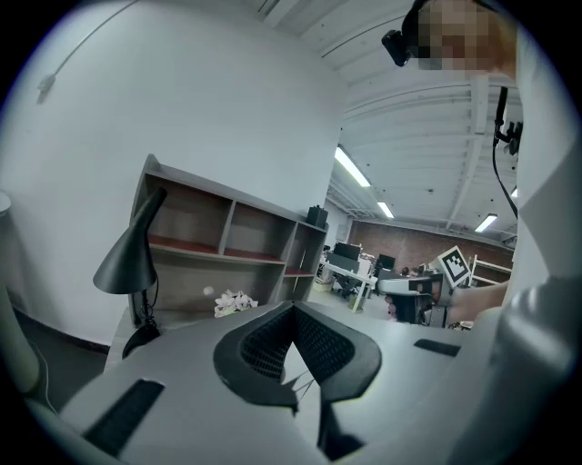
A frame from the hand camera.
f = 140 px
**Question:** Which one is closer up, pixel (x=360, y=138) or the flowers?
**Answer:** flowers

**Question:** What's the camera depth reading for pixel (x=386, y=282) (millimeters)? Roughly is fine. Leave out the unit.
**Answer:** 231

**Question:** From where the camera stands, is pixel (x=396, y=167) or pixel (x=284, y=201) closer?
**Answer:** pixel (x=284, y=201)

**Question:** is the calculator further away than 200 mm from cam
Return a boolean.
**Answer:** calculator not visible

